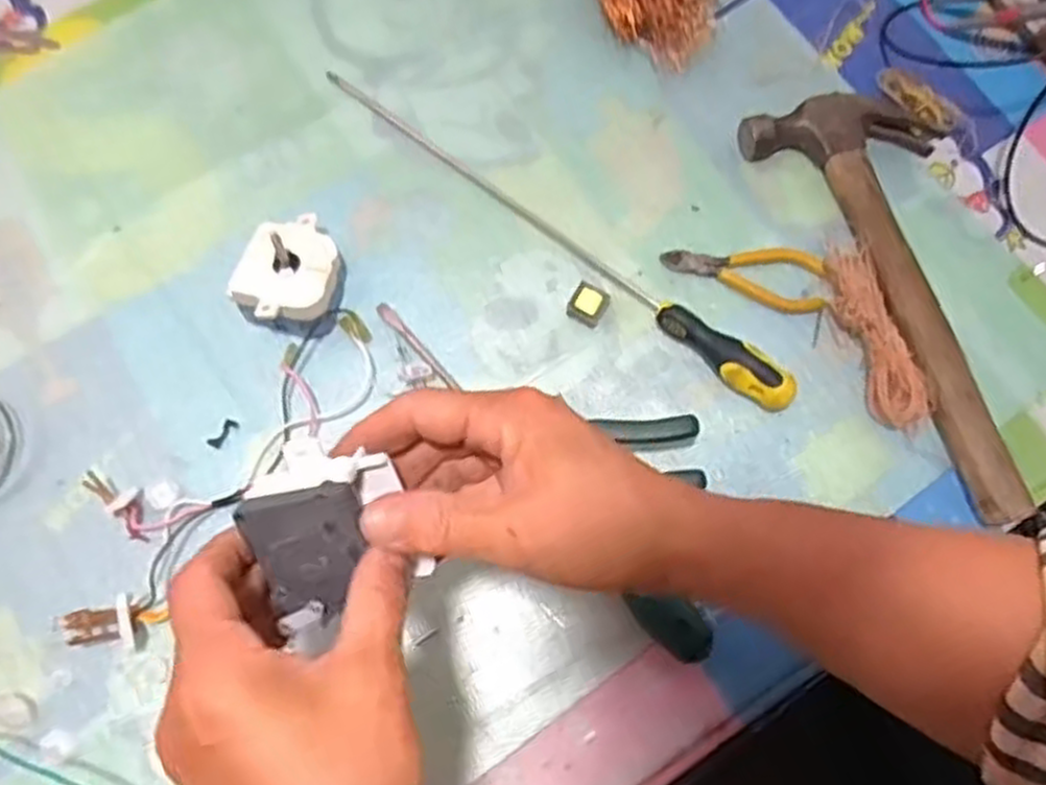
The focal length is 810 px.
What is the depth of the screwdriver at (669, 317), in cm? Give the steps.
Edges: (330, 72), (788, 406)
True size across the line of sight ≈ 37.3 cm
Apparent size = √((788 - 330)² + (406 - 72)²) = 567 px
Depth = focal length · true size / apparent size = 810 · 37.3 / 567 = 53.3 cm
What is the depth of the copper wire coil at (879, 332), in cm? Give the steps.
Edges: (841, 248), (910, 429)
True size across the line of sight ≈ 12.2 cm
Apparent size = √((910 - 841)² + (429 - 248)²) = 194 px
Depth = focal length · true size / apparent size = 810 · 12.2 / 194 = 50.9 cm
